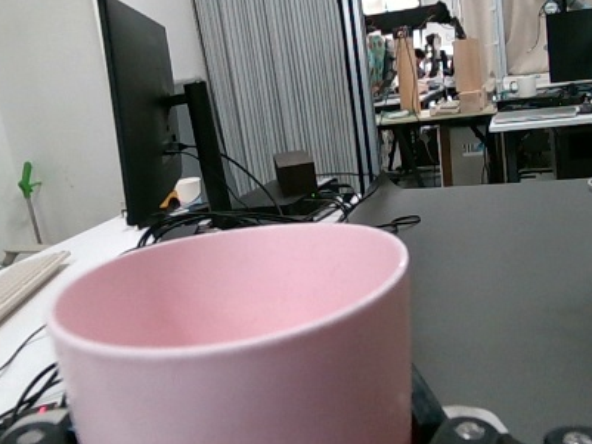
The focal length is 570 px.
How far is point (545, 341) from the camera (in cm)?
61.2
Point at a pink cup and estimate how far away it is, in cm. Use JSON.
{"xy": [235, 362], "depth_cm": 7.9}
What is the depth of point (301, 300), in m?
0.136
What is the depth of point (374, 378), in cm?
9.2
